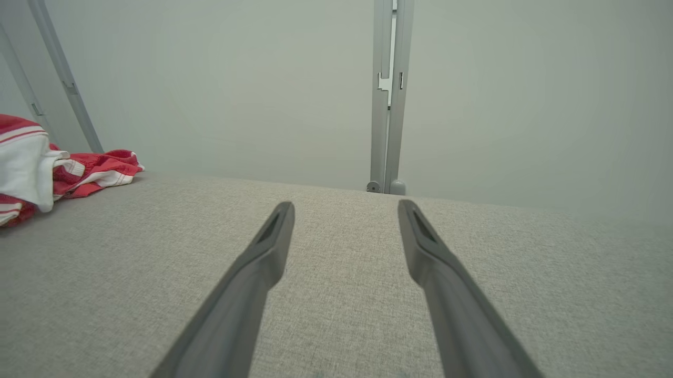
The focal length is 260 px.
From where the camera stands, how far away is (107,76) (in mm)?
691

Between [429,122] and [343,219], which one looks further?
[429,122]

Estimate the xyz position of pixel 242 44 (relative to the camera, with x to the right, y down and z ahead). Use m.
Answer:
(-0.204, -0.314, 0.559)

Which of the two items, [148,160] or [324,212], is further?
[148,160]

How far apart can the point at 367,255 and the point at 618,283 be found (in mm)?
212

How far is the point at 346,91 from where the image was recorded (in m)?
0.557

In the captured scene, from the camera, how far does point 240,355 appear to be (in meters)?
0.061

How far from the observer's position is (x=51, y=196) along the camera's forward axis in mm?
327

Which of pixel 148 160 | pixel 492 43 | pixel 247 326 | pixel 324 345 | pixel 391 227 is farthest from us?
pixel 148 160

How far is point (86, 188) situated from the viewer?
373 mm

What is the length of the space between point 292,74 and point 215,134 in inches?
10.97

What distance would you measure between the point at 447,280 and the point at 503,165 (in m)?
0.573

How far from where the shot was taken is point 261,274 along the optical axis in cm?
7.9

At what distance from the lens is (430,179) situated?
61.2 cm

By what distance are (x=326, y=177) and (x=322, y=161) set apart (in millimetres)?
43

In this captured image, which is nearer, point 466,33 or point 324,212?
point 324,212

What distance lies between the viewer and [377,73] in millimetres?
528

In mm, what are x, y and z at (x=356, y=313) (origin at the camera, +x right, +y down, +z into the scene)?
(15, 90, 186)

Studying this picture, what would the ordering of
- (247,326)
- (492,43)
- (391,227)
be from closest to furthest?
1. (247,326)
2. (391,227)
3. (492,43)

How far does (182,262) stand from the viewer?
237 mm

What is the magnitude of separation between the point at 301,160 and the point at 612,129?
63.6cm

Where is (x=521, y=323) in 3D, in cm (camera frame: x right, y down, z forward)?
(12.9, 9.4, 17.5)

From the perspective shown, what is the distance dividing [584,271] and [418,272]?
0.769 ft
